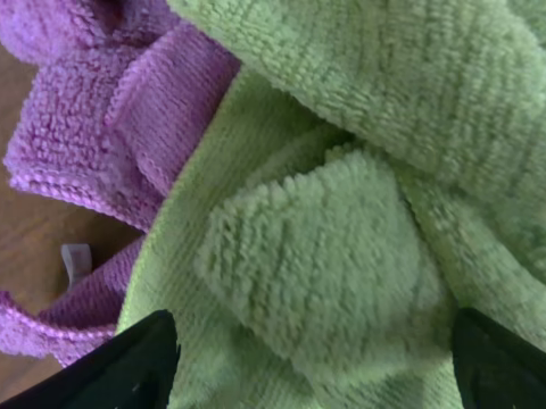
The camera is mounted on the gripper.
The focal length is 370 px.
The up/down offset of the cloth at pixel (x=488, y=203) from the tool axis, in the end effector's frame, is 3.6 cm up.
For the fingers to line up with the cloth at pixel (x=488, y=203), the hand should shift 4.1 cm right.
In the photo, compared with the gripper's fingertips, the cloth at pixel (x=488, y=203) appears higher.
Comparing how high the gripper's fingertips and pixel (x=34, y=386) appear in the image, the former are higher.
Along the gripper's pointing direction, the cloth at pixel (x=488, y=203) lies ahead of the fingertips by 0.6 cm.
